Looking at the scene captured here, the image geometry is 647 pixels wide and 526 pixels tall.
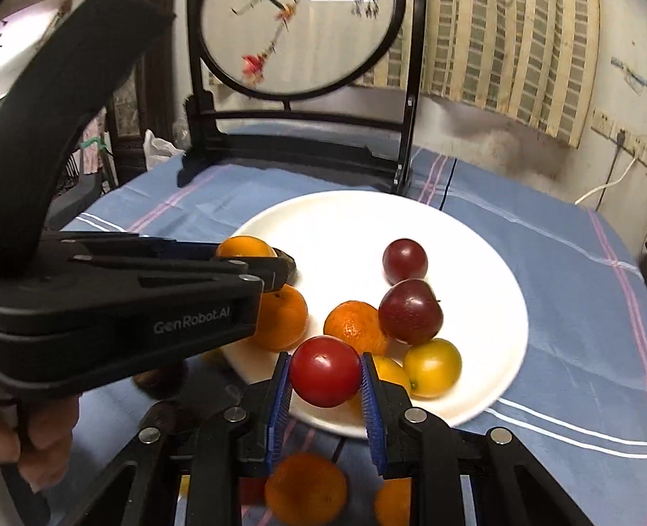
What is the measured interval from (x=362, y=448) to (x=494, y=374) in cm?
9.9

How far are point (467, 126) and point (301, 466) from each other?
3.432ft

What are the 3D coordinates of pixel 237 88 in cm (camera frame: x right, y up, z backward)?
(-12.5, 25.8, -35.3)

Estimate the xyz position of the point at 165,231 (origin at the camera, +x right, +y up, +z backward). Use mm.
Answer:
(-189, 41, -309)

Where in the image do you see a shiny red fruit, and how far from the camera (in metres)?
[325,374], 0.099 metres

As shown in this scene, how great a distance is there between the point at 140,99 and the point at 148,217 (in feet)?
4.21

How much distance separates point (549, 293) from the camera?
0.810 feet

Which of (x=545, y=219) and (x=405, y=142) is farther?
(x=545, y=219)

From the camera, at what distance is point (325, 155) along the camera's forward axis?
0.39m

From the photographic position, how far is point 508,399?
0.16 m

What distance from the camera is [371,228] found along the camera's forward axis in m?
0.30

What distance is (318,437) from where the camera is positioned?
15.0 centimetres

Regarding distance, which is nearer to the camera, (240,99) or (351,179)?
(351,179)

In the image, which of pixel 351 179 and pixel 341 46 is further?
pixel 351 179

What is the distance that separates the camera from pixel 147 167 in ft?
3.48

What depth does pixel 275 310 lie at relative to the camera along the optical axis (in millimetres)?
175

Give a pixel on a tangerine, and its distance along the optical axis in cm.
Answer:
[356,327], 16.9 cm

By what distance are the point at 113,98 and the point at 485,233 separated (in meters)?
1.93

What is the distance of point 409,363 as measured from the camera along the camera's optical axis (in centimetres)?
15.7
